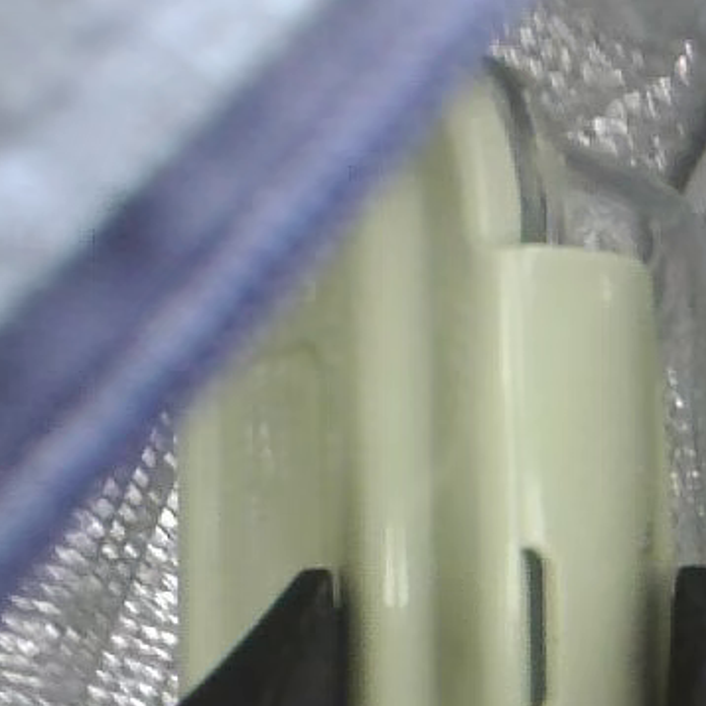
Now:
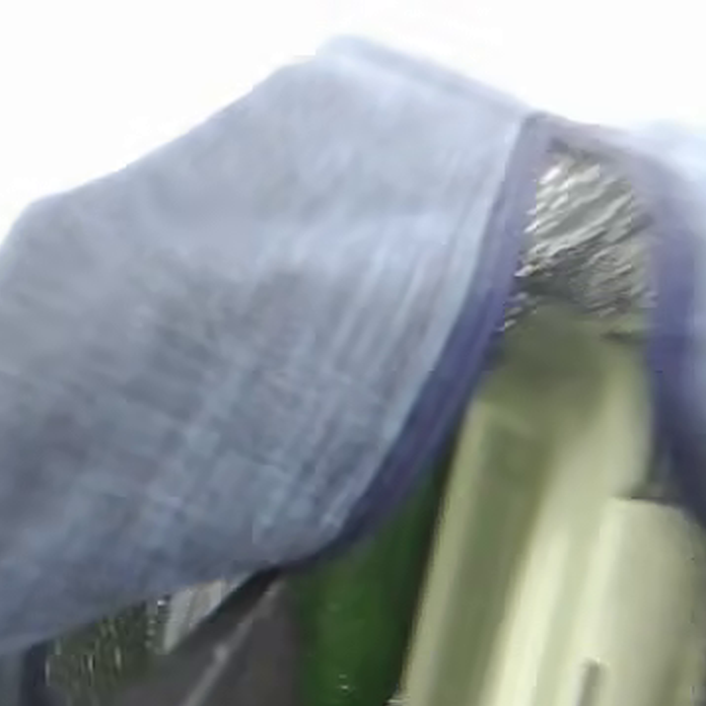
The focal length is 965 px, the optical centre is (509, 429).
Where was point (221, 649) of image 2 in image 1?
on the gripper
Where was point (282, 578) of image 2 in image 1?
on the gripper
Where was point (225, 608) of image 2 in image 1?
on the gripper
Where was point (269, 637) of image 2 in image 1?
on the gripper
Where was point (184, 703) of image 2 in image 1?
on the gripper
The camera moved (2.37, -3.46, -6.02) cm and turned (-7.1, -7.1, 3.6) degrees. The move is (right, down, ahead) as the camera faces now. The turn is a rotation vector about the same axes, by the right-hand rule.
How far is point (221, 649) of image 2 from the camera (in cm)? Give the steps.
Match in image 1: it moves with the camera, so can't triangulate
Depth ~ 9.4 cm
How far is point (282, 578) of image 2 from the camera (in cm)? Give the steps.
Match in image 1: it moves with the camera, so can't triangulate
Depth ~ 11.1 cm
